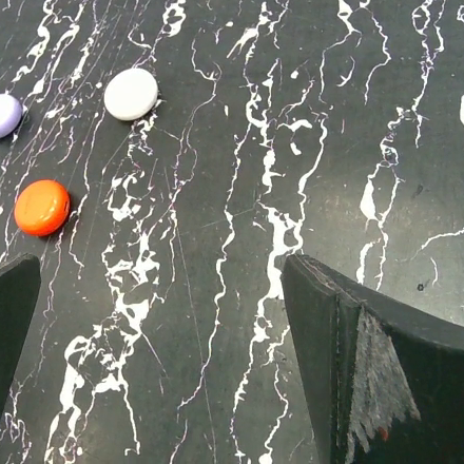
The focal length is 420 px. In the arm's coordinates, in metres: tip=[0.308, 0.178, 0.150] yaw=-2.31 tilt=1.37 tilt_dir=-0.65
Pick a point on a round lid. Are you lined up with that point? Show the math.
Round lid: at (132, 92)
Spot straight below the gripper: (252, 330)
Gap right in the picture ≈ -0.080 m
Gap up in the picture ≈ 0.203 m
Picture right, in the arm's axes = (cos(yaw), sin(yaw)) = (cos(-2.31), sin(-2.31)) = (-0.674, -0.739)
Picture up, in the arm's axes = (-sin(yaw), cos(yaw)) = (0.739, -0.674)
Move = gap right * picture right + gap up * picture up = -0.080 * (-0.674, -0.739) + 0.203 * (0.739, -0.674) = (0.204, -0.078) m
Target = tip + move = (0.308, 0.178) + (0.204, -0.078) = (0.512, 0.100) m
Length of the move = sqrt(0.204^2 + (-0.078)^2) = 0.218 m
Lined up (within 0.02 m)? 0.218 >= 0.02, so no
